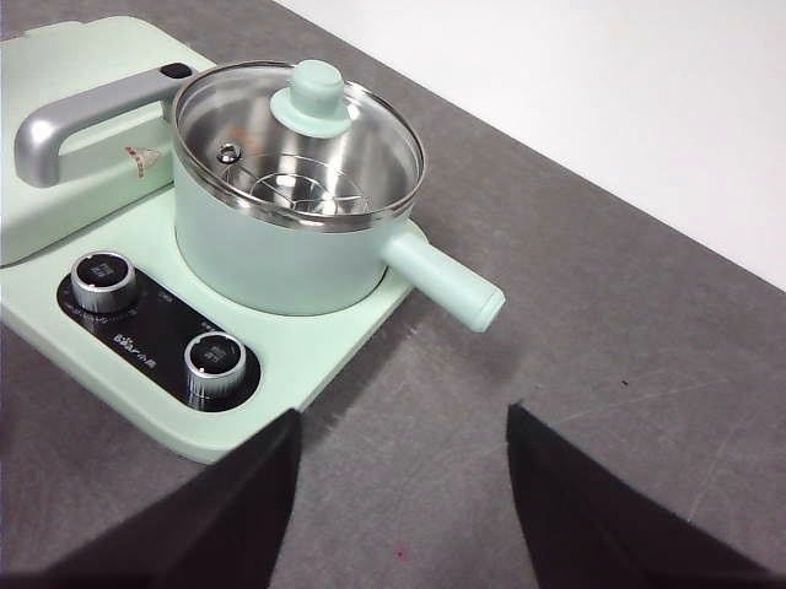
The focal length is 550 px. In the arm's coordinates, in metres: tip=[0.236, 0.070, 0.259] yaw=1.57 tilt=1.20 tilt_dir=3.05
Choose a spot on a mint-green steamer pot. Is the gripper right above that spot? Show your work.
Mint-green steamer pot: at (279, 257)
Where the gripper would land: below the image
Offset right in the image: about -0.046 m
Offset up in the image: about 0.181 m
Image right, in the arm's axes = (cos(yaw), sin(yaw)) = (cos(1.57), sin(1.57)) = (0.001, 1.000)
Image up, in the arm's axes = (-sin(yaw), cos(yaw)) = (-1.000, 0.001)
Move = offset right * image right + offset up * image up = -0.046 * (0.001, 1.000) + 0.181 * (-1.000, 0.001) = (-0.181, -0.046) m
New position = tip + move = (0.236, 0.070) + (-0.181, -0.046) = (0.055, 0.024) m
Length of the move = sqrt((-0.181)^2 + (-0.046)^2) = 0.187 m
Lined up (within 0.02 m)? 0.187 >= 0.02, so no
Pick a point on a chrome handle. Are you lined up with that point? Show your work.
Chrome handle: at (73, 123)
Where the gripper would land: below the image
Offset right in the image: about -0.179 m
Offset up in the image: about 0.237 m
Image right, in the arm's axes = (cos(yaw), sin(yaw)) = (cos(1.57), sin(1.57)) = (0.001, 1.000)
Image up, in the arm's axes = (-sin(yaw), cos(yaw)) = (-1.000, 0.001)
Move = offset right * image right + offset up * image up = -0.179 * (0.001, 1.000) + 0.237 * (-1.000, 0.001) = (-0.237, -0.179) m
New position = tip + move = (0.236, 0.070) + (-0.237, -0.179) = (-0.001, -0.109) m
Length of the move = sqrt((-0.237)^2 + (-0.179)^2) = 0.297 m
Lined up (within 0.02 m)? 0.297 >= 0.02, so no
